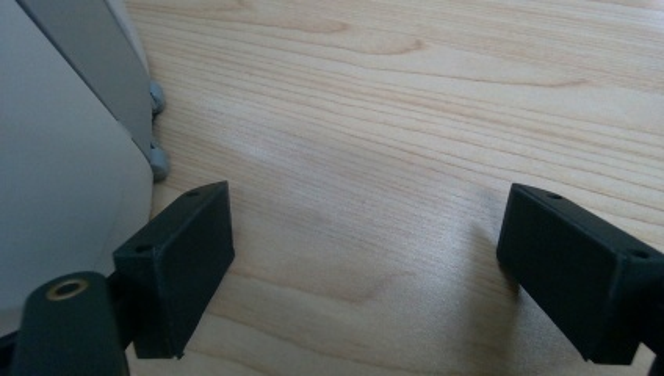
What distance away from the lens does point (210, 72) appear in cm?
14.7

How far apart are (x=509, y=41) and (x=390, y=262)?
115 mm

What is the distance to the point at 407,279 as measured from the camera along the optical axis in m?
0.10

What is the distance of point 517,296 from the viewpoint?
10.2 cm

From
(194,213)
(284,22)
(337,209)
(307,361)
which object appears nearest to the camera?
(194,213)

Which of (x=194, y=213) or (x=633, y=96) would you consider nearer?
(x=194, y=213)

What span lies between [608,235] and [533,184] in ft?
0.19

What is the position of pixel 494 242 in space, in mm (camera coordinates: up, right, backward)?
(-18, 53, -110)

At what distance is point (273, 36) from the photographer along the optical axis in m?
0.16

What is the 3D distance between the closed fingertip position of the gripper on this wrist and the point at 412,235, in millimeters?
20

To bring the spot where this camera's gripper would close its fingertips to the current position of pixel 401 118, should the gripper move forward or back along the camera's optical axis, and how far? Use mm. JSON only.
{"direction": "forward", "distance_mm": 21}

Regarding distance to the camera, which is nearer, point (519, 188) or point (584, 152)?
point (519, 188)

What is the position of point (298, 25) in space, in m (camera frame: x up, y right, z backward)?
(0.076, -0.016, -0.159)

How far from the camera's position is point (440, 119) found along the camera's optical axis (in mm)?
132

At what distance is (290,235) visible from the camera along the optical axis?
11.3cm

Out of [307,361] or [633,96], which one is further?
[633,96]

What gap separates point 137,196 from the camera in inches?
3.84

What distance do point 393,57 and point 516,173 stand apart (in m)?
0.07

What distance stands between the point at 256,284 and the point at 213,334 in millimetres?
18

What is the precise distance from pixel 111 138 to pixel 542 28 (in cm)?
17.7

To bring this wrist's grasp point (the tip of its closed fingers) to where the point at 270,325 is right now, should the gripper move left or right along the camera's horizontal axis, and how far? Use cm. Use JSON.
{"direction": "left", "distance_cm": 2.7}

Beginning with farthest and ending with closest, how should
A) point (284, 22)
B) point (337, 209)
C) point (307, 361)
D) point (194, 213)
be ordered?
point (284, 22), point (337, 209), point (307, 361), point (194, 213)

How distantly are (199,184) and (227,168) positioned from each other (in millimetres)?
11

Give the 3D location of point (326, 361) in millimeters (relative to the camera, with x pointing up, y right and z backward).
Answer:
(-49, -1, -95)

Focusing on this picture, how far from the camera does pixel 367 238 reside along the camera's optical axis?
11.1 cm

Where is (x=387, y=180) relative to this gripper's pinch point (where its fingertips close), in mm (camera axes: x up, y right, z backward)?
(9, 11, -8)

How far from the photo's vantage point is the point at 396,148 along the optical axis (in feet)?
0.42
